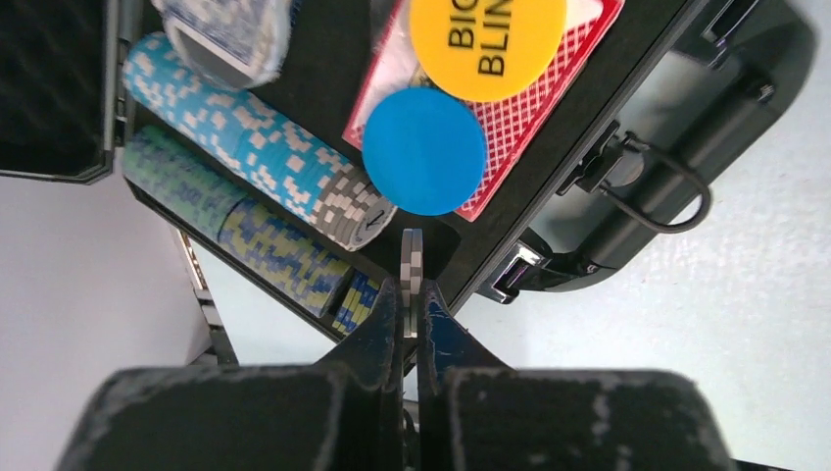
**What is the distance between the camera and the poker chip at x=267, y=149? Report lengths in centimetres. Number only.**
18.6

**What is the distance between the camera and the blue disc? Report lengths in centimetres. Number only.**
16.0

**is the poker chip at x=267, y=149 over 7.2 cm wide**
no

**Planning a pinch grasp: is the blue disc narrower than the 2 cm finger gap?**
no

